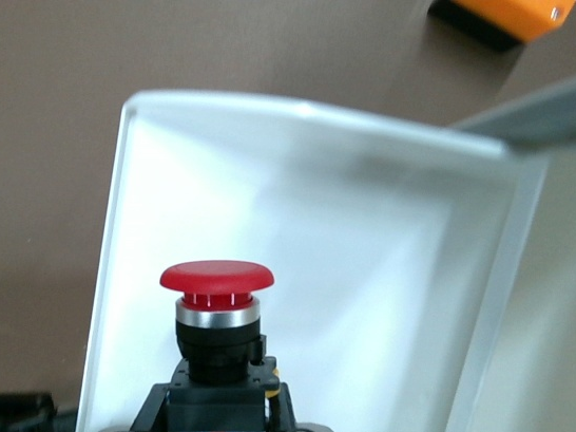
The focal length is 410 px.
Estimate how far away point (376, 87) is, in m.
0.350
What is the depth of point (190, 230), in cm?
23.0
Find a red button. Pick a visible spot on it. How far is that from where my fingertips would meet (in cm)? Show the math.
Where the fingertips would meet: pixel (219, 404), depth ~ 16.4 cm
Red button: pixel (216, 285), depth ~ 13.4 cm
Ahead = object depth - fingertip depth = 13.4 - 16.4 = -3.0 cm
Right of the fingertips ~ 0.1 cm
Down from the fingertips ~ -5.0 cm
Straight-line distance = sqrt(ahead**2 + right**2 + down**2) = sqrt((-3.0)**2 + 0.1**2 + (-5.0)**2) = 5.8 cm
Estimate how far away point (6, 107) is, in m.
0.350
